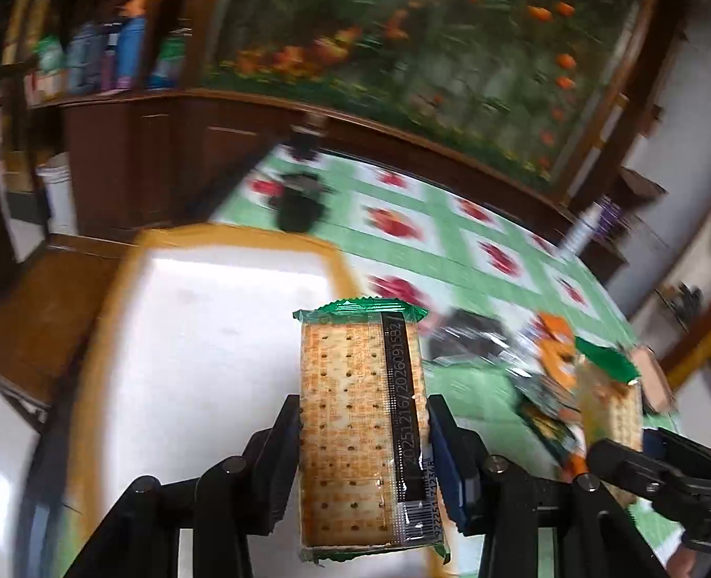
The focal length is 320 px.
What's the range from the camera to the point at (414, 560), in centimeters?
14.7cm.
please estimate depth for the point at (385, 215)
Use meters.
0.500m.
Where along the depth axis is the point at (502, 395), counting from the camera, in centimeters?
28.6cm.
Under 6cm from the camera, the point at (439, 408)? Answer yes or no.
No.
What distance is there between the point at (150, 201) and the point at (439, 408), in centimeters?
159.9cm.
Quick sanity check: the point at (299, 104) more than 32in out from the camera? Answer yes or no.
Yes.
